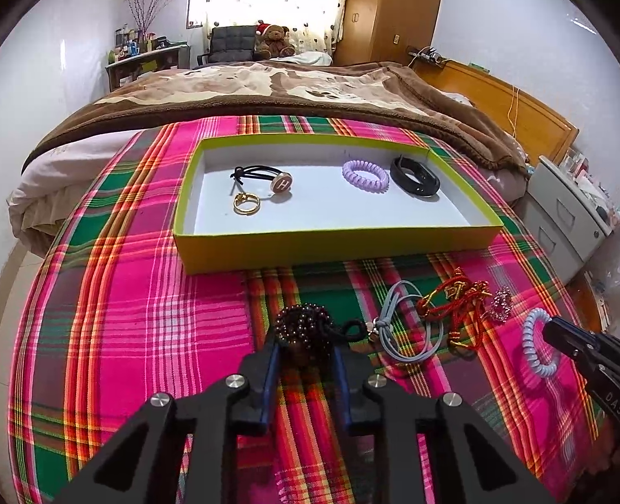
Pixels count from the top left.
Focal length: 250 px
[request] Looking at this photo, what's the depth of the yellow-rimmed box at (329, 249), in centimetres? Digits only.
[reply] 16
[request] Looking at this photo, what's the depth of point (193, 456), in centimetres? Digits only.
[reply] 4
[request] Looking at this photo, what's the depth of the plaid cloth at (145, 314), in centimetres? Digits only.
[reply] 12
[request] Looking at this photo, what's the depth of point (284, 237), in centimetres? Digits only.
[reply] 14
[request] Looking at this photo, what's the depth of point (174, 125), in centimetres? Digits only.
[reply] 32
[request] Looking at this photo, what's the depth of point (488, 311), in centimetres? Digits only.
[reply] 16
